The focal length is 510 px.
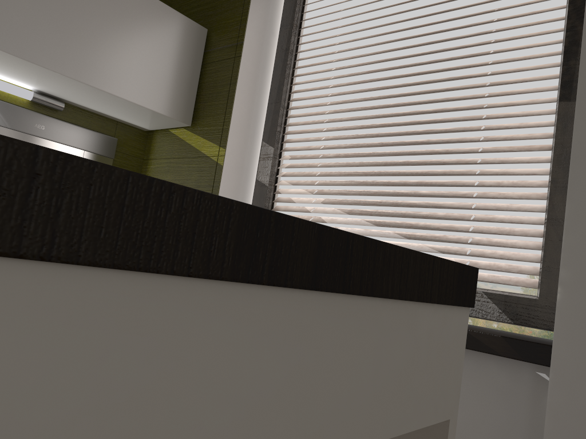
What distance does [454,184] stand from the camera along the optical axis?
157cm

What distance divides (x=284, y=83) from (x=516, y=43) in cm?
1153

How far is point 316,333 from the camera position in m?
0.42

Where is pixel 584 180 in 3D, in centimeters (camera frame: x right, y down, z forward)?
(62, -8, 108)

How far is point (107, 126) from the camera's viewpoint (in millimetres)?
2214

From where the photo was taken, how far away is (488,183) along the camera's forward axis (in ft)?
4.98

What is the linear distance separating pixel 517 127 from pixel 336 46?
1005cm

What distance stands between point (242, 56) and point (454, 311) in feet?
5.44

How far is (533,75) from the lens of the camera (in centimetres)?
1178

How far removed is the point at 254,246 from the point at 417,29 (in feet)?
39.6

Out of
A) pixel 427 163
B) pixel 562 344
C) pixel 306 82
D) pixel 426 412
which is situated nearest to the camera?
pixel 426 412

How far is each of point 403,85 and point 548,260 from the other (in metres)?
0.77

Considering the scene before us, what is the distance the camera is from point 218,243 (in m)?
0.32

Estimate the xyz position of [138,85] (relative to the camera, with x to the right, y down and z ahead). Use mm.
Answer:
(-591, -514, 1944)

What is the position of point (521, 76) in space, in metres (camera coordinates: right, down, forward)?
(5.27, -3.29, 11.71)

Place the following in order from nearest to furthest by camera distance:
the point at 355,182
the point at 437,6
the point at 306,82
the point at 355,182
the point at 306,82
the point at 437,6

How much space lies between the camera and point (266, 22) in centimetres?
214

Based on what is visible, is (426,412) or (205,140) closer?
(426,412)

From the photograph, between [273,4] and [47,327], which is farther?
[273,4]

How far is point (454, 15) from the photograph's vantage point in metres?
11.5

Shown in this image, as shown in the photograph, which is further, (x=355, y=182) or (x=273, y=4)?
(x=273, y=4)

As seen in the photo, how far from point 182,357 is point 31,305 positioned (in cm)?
10

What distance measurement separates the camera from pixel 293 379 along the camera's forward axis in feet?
1.30
